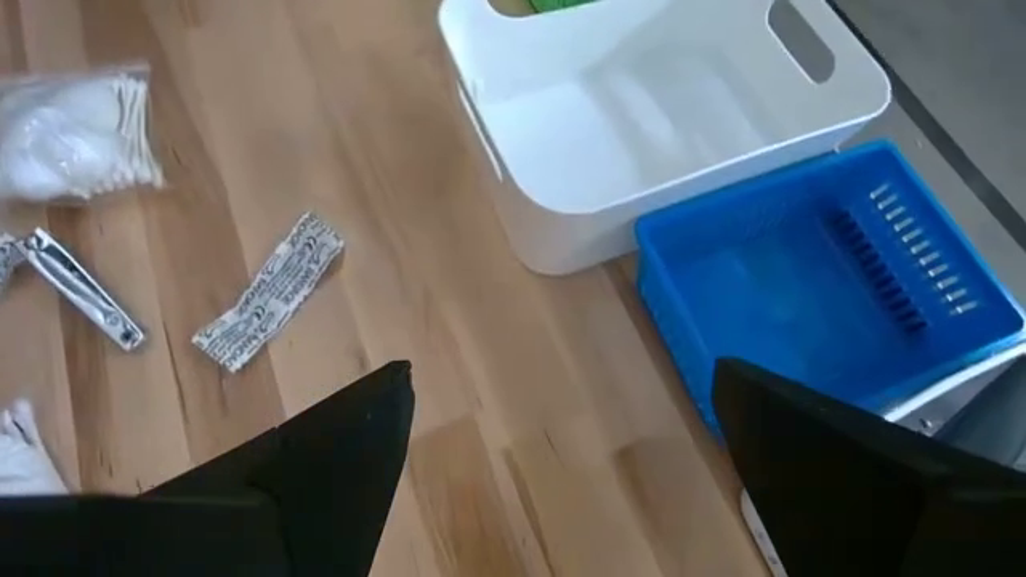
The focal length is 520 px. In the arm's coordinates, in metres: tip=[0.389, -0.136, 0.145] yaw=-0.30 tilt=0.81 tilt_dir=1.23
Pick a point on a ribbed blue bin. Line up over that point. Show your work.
Ribbed blue bin: at (813, 273)
Where the gripper would land: (531, 465)
Error right in the image ≈ 0.160 m
Error up in the image ≈ 0.105 m
Image right, in the arm's axes = (cos(yaw), sin(yaw)) = (cos(-0.30), sin(-0.30)) = (0.955, -0.296)
Image up, in the arm's axes = (-sin(yaw), cos(yaw)) = (0.296, 0.955)
Move = error right × image right + error up × image up = 0.160 × (0.955, -0.296) + 0.105 × (0.296, 0.955) = (0.184, 0.053) m
New position = tip + move = (0.389, -0.136) + (0.184, 0.053) = (0.573, -0.083) m
Distance to move = √(0.184² + 0.053²) = 0.191 m
Lined up already (within 0.02 m)? 0.191 ≥ 0.02, so no
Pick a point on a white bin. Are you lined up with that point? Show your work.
White bin: at (643, 101)
Where the gripper would land: (531, 465)
Error right in the image ≈ 0.071 m
Error up in the image ≈ 0.221 m
Image right, in the arm's axes = (cos(yaw), sin(yaw)) = (cos(-0.30), sin(-0.30)) = (0.955, -0.296)
Image up, in the arm's axes = (-sin(yaw), cos(yaw)) = (0.296, 0.955)
Move = error right × image right + error up × image up = 0.071 × (0.955, -0.296) + 0.221 × (0.296, 0.955) = (0.133, 0.190) m
New position = tip + move = (0.389, -0.136) + (0.133, 0.190) = (0.522, 0.054) m
Distance to move = √(0.133² + 0.190²) = 0.232 m
Lined up (within 0.02 m)? 0.232 ≥ 0.02, so no
